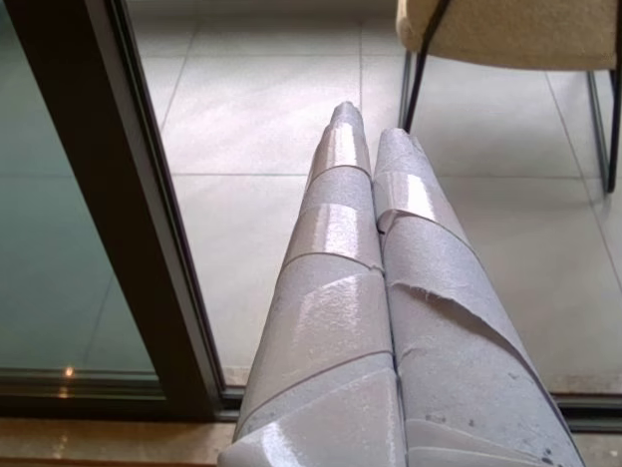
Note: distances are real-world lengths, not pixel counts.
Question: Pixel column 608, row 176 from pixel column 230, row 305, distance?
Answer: About 1.00 m.

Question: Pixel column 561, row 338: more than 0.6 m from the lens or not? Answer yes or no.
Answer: Yes.

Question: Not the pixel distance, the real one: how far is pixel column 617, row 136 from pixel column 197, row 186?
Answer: About 1.07 m.

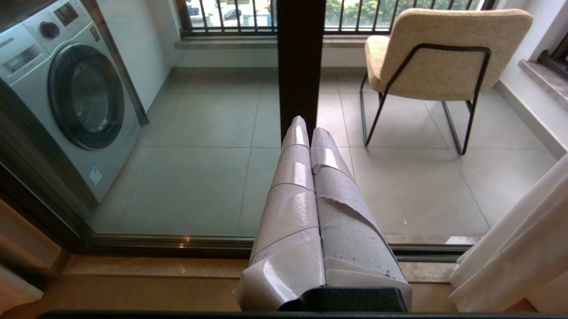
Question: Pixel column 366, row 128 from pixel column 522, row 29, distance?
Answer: About 0.90 m.

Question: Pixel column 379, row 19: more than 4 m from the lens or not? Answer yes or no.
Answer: No.

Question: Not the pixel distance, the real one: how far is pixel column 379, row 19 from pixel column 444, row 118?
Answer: About 0.88 m.

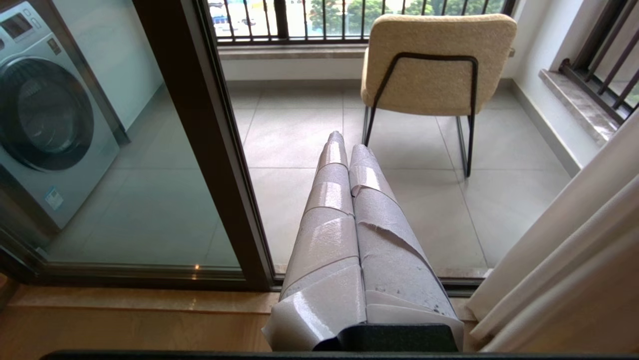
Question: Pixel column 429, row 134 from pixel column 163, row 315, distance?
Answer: About 1.64 m.

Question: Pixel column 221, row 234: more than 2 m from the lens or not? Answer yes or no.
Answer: No.

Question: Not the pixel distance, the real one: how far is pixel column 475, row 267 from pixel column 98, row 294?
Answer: About 1.51 m.

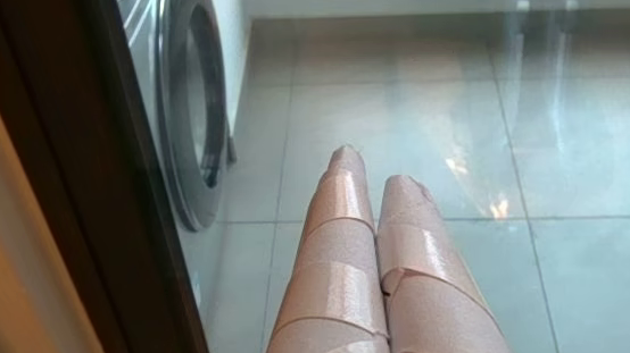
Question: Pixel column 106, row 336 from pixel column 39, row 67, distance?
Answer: About 0.38 m.

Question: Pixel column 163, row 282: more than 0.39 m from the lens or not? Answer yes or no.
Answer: Yes.

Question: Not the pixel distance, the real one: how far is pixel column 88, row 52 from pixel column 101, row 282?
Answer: About 0.29 m.

